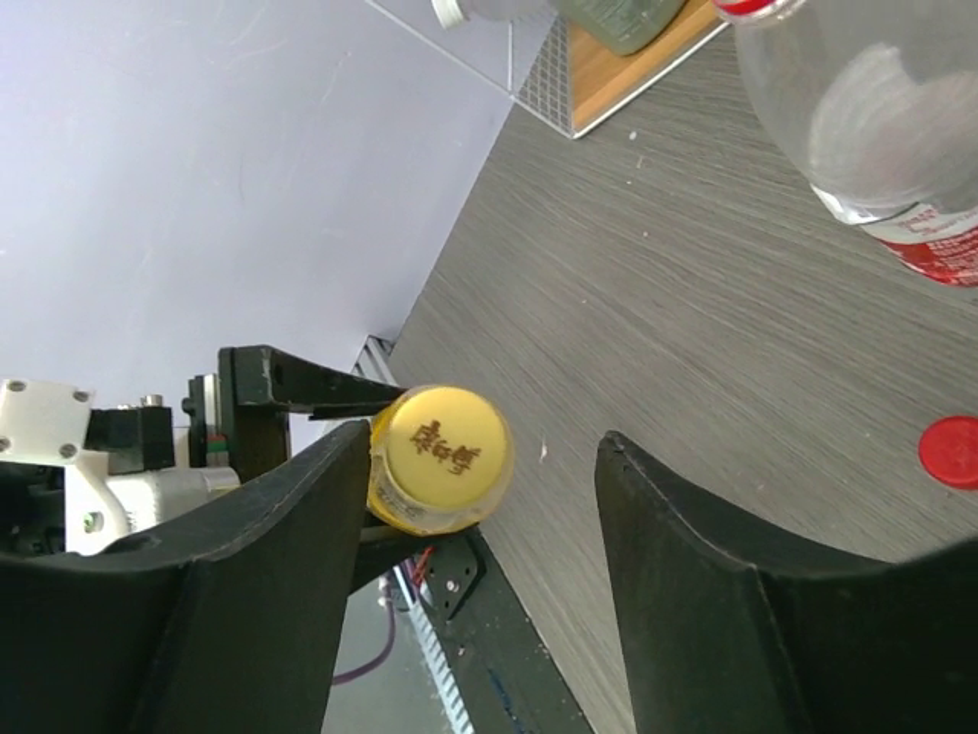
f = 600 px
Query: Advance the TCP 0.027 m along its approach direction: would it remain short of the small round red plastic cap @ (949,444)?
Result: yes
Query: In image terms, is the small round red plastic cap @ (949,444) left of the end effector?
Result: no
